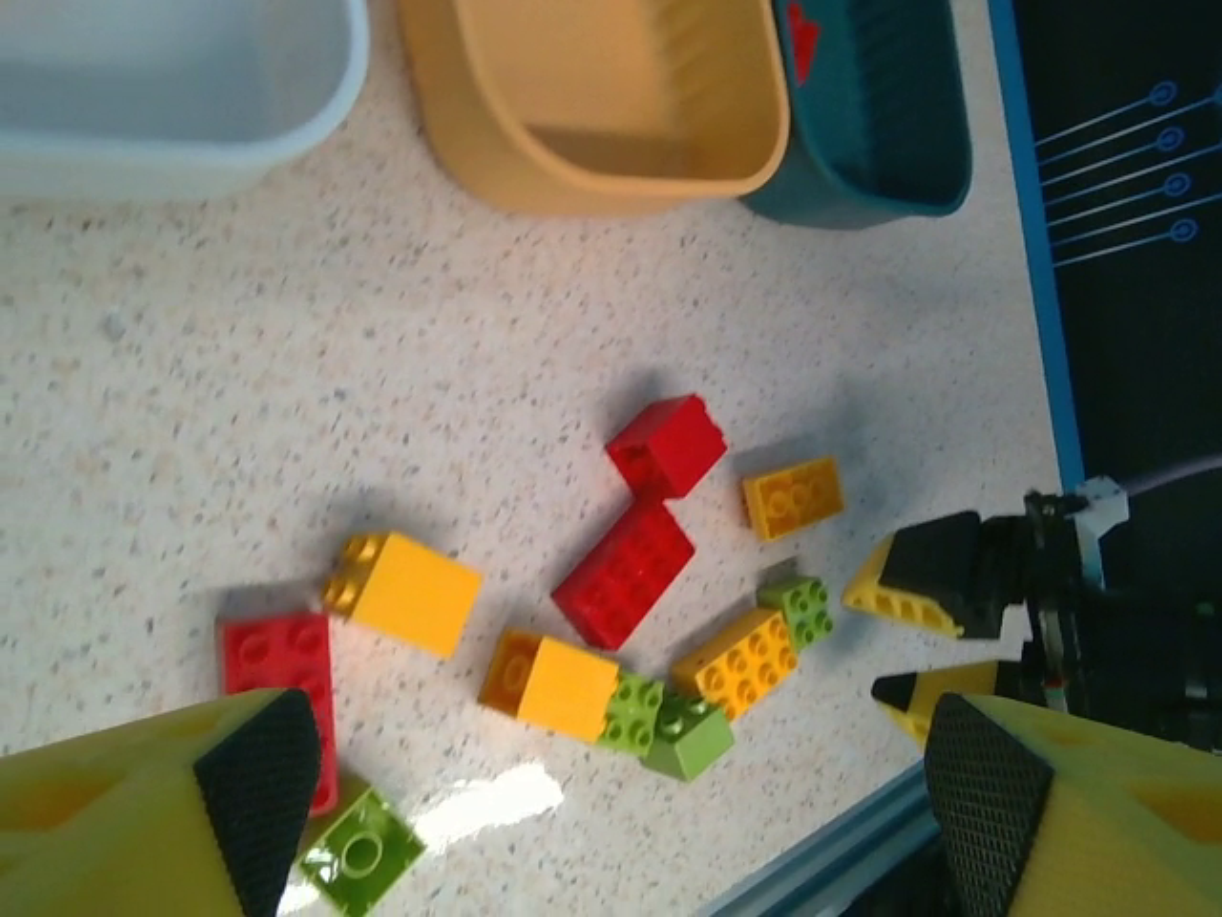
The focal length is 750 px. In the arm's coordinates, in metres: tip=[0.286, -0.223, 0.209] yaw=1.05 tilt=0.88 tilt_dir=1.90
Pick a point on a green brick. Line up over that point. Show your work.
Green brick: pixel (358, 849)
Spot straight below the gripper: (270, 629)
Gap right in the image ≈ 0.031 m
Gap up in the image ≈ -0.071 m
Image right, in the arm's axes = (cos(yaw), sin(yaw)) = (cos(1.05), sin(1.05)) = (0.498, 0.867)
Image up, in the arm's axes = (-sin(yaw), cos(yaw)) = (-0.867, 0.498)
Move = gap right × image right + gap up × image up = 0.031 × (0.498, 0.867) + (-0.071) × (-0.867, 0.498) = (0.077, -0.008) m
Goal = tip + move = (0.286, -0.223) + (0.077, -0.008) = (0.363, -0.231) m
Distance to move = √(0.077² + (-0.008)²) = 0.077 m
Lined up already (within 0.02 m)? 0.077 ≥ 0.02, so no
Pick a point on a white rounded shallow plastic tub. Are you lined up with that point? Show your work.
White rounded shallow plastic tub: pixel (134, 100)
Spot straight below the gripper: (270, 629)
Gap right in the image ≈ -0.050 m
Gap up in the image ≈ 0.168 m
Image right, in the arm's axes = (cos(yaw), sin(yaw)) = (cos(1.05), sin(1.05)) = (0.498, 0.867)
Image up, in the arm's axes = (-sin(yaw), cos(yaw)) = (-0.867, 0.498)
Move = gap right × image right + gap up × image up = -0.050 × (0.498, 0.867) + 0.168 × (-0.867, 0.498) = (-0.171, 0.040) m
Goal = tip + move = (0.286, -0.223) + (-0.171, 0.040) = (0.115, -0.183) m
Distance to move = √((-0.171)² + 0.040²) = 0.176 m
Lined up (within 0.02 m)? 0.176 ≥ 0.02, so no
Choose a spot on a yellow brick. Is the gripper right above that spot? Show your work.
Yellow brick: pixel (396, 587)
Spot straight below the gripper: (270, 629)
Gap right in the image ≈ 0.035 m
Gap up in the image ≈ 0.013 m
Image right, in the arm's axes = (cos(yaw), sin(yaw)) = (cos(1.05), sin(1.05)) = (0.498, 0.867)
Image up, in the arm's axes = (-sin(yaw), cos(yaw)) = (-0.867, 0.498)
Move = gap right × image right + gap up × image up = 0.035 × (0.498, 0.867) + 0.013 × (-0.867, 0.498) = (0.006, 0.037) m
Goal = tip + move = (0.286, -0.223) + (0.006, 0.037) = (0.292, -0.186) m
Distance to move = √(0.006² + 0.037²) = 0.037 m
Lined up (within 0.02 m)? 0.037 ≥ 0.02, so no
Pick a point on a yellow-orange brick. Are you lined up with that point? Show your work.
Yellow-orange brick: pixel (791, 497)
Spot straight below the gripper: (270, 629)
Gap right in the image ≈ 0.244 m
Gap up in the image ≈ 0.056 m
Image right, in the arm's axes = (cos(yaw), sin(yaw)) = (cos(1.05), sin(1.05)) = (0.498, 0.867)
Image up, in the arm's axes = (-sin(yaw), cos(yaw)) = (-0.867, 0.498)
Move = gap right × image right + gap up × image up = 0.244 × (0.498, 0.867) + 0.056 × (-0.867, 0.498) = (0.073, 0.239) m
Goal = tip + move = (0.286, -0.223) + (0.073, 0.239) = (0.359, 0.016) m
Distance to move = √(0.073² + 0.239²) = 0.250 m
Lined up (within 0.02 m)? 0.250 ≥ 0.02, so no
